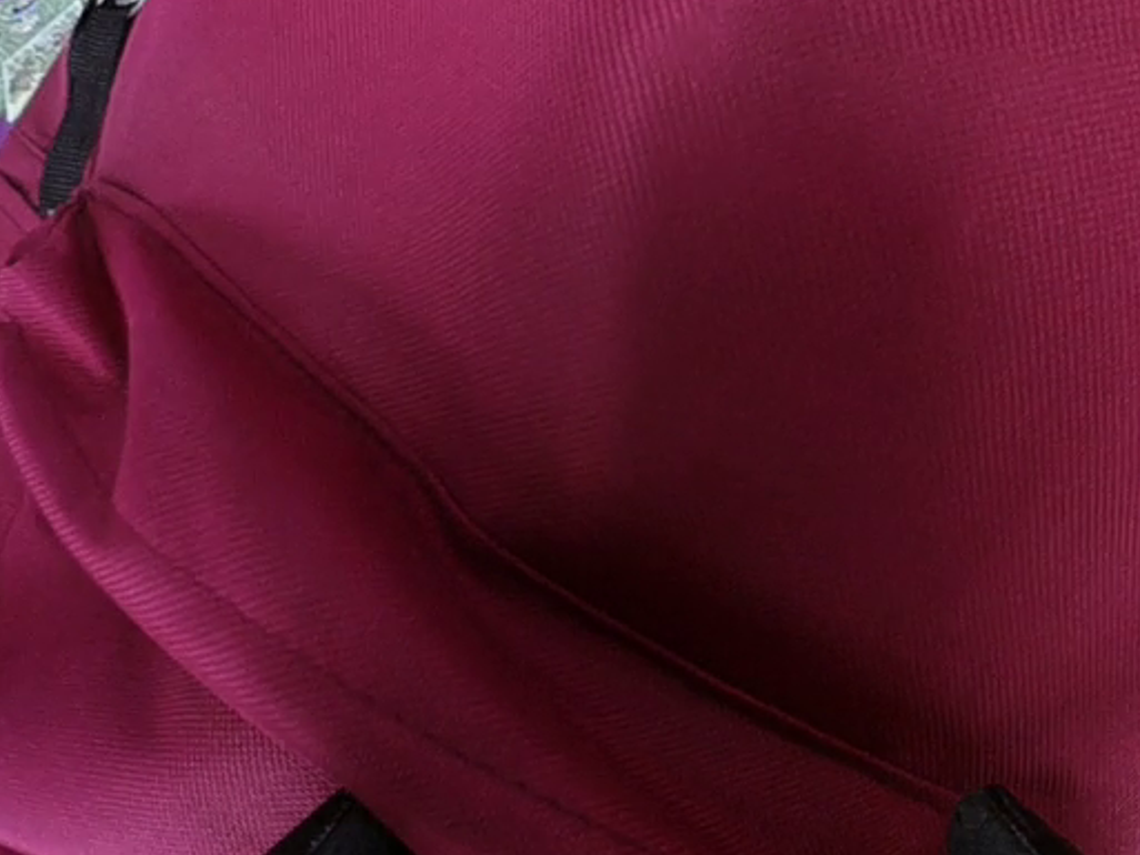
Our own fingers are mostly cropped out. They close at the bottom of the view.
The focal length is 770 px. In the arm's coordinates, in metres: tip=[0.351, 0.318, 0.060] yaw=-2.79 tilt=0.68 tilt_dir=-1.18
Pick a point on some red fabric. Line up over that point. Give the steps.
Red fabric: pixel (661, 403)
Where the gripper would land: (694, 830)
Offset right in the picture ≈ -0.004 m
Offset up in the picture ≈ 0.057 m
Picture right, in the arm's axes = (cos(yaw), sin(yaw)) = (cos(-2.79), sin(-2.79)) = (-0.939, -0.344)
Picture up, in the arm's axes = (-sin(yaw), cos(yaw)) = (0.344, -0.939)
Move = offset right × picture right + offset up × picture up = -0.004 × (-0.939, -0.344) + 0.057 × (0.344, -0.939) = (0.023, -0.052) m
New position = tip + move = (0.351, 0.318) + (0.023, -0.052) = (0.374, 0.266) m
Length of the move = √(0.023² + (-0.052)²) = 0.057 m
Already lined up (within 0.02 m)? 0.057 ≥ 0.02, so no
